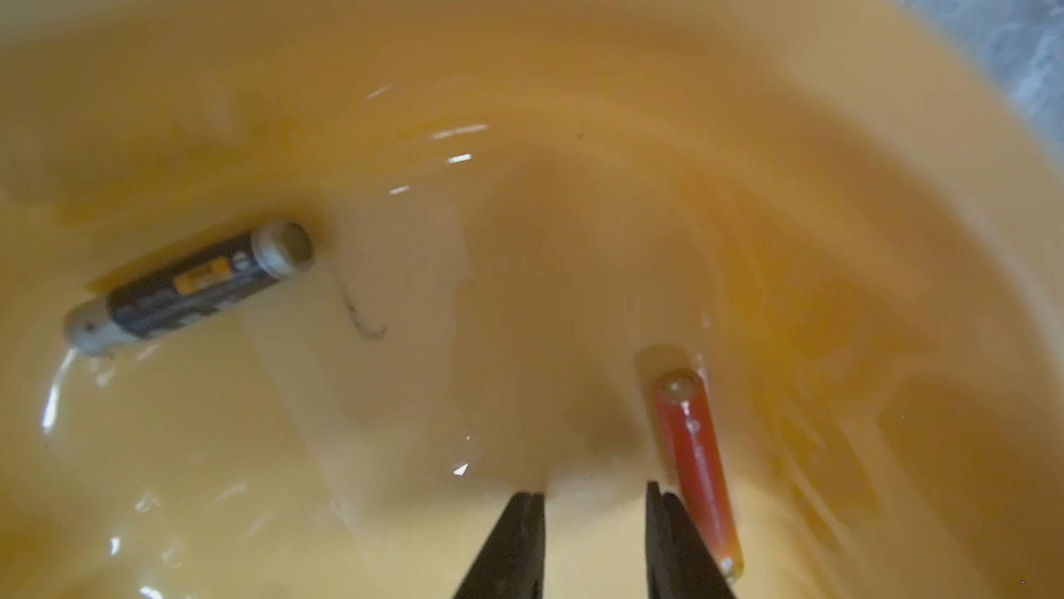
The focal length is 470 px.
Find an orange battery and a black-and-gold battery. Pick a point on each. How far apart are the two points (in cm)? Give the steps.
Orange battery: at (680, 389), depth ≈ 8.6 cm
Black-and-gold battery: at (247, 262), depth ≈ 7.3 cm
Offset in the image plane ≈ 7.3 cm
Depth offset = 8.6 − 7.3 = 1.3 cm
Distance = √(offset in the image plane² + depth offset²) = √(7.3² + 1.3²) = 7.4 cm
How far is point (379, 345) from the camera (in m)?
0.083
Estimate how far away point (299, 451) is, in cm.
8.8
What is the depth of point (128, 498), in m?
0.088
